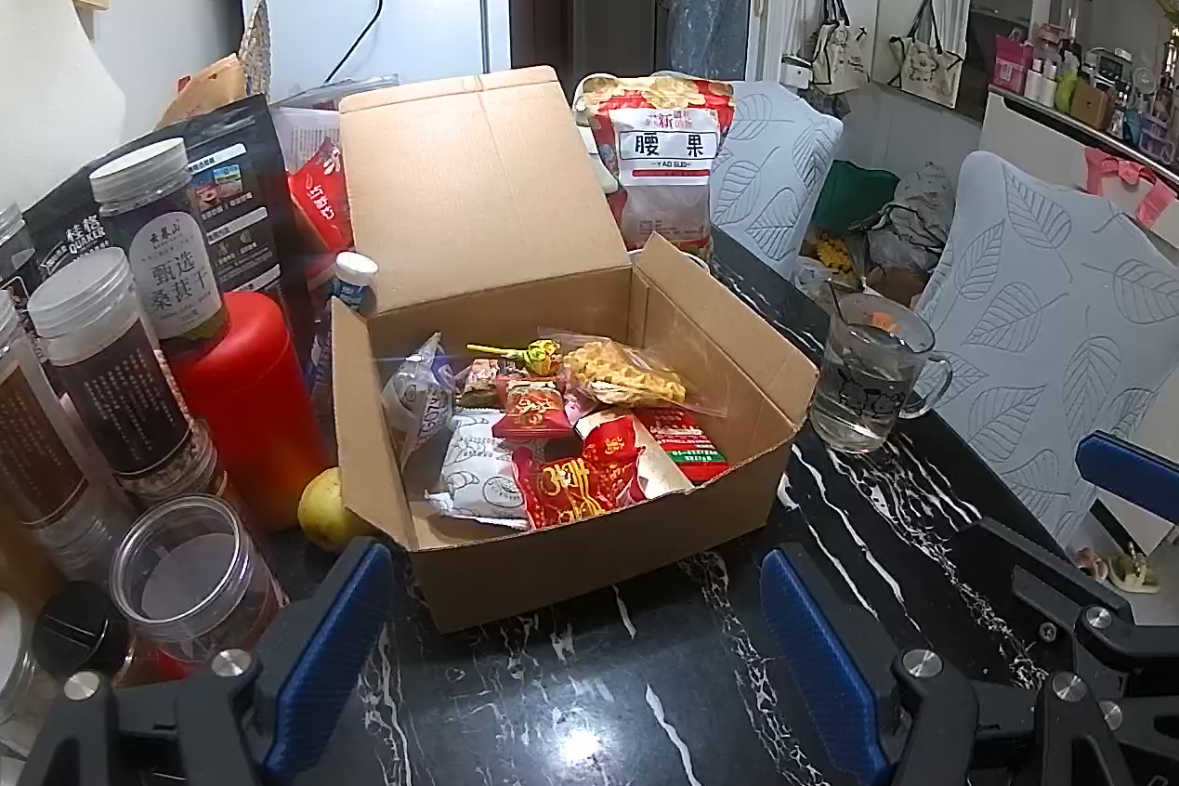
What does the cardboard box at (478,201) measure across?
=> 27.9 cm
Tell me which of the cardboard box at (478,201) and the red canister sits nearer to the lens.
=> The red canister
